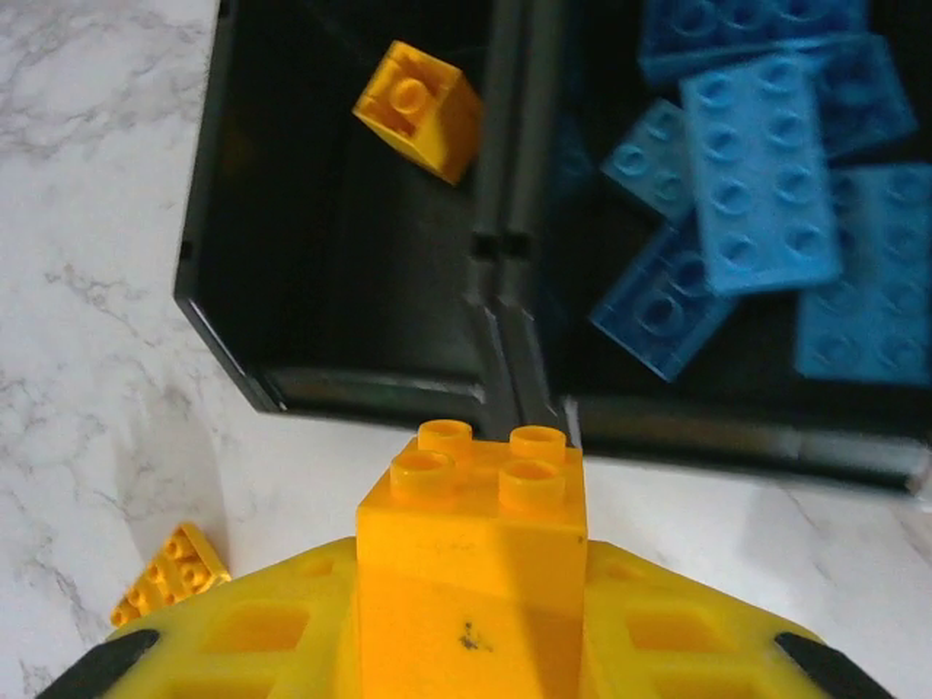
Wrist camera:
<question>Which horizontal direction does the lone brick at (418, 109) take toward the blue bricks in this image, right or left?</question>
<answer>right</answer>
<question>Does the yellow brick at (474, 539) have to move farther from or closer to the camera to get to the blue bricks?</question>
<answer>farther</answer>
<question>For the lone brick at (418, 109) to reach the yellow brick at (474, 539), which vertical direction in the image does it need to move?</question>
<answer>down</answer>
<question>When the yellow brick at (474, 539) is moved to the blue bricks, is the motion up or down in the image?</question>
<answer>up</answer>
